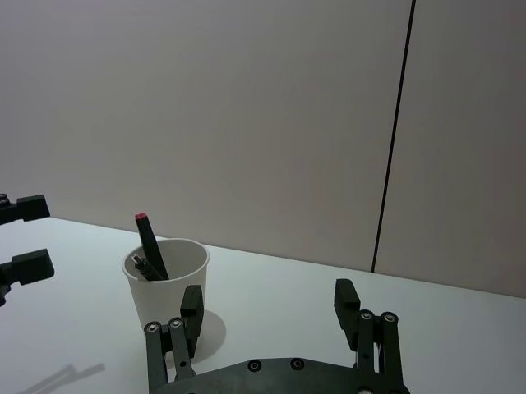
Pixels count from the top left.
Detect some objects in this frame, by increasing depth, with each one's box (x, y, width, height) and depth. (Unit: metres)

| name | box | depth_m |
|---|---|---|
| black marker | [132, 254, 31, 28] | 0.324 |
| black pen | [135, 213, 33, 67] | 0.356 |
| white cup | [122, 238, 88, 90] | 0.386 |

